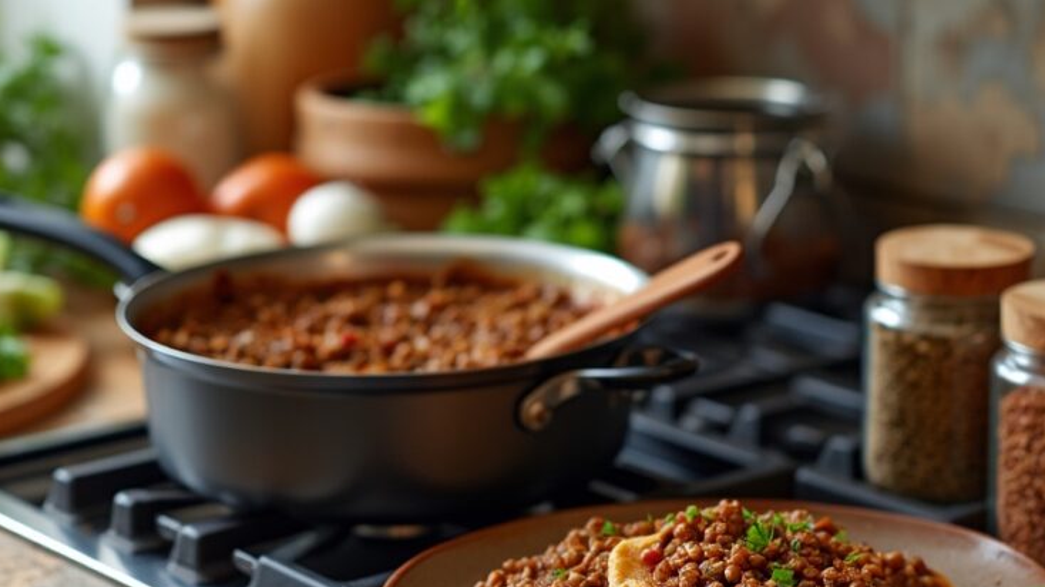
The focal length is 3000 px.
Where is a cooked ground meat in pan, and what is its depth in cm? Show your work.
Pixel: (368, 322)
Opposite edges: (144, 326), (590, 305)
Size in the image = √((590 − 144)² + (326 − 305)²) = 446 px
True size ≈ 22.0 cm
Depth = focal length × true size ÷ size in the image = 3000 × 22.0 ÷ 446 = 148.0 cm
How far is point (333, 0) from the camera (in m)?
1.950
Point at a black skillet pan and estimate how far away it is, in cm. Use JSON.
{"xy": [366, 413], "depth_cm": 133.0}
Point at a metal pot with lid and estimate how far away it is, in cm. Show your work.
Pixel: (728, 180)
Opposite edges: (622, 121), (837, 241)
Size in the image = √((837 − 622)² + (241 − 121)²) = 246 px
True size ≈ 14.3 cm
Depth = focal length × true size ÷ size in the image = 3000 × 14.3 ÷ 246 = 174.4 cm
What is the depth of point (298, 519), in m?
1.382
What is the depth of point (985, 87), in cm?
175.9
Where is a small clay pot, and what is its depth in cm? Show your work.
Pixel: (406, 151)
Opposite edges: (299, 133), (587, 165)
Size in the image = √((587 − 299)² + (165 − 133)²) = 290 px
True size ≈ 17.9 cm
Depth = focal length × true size ÷ size in the image = 3000 × 17.9 ÷ 290 = 185.2 cm
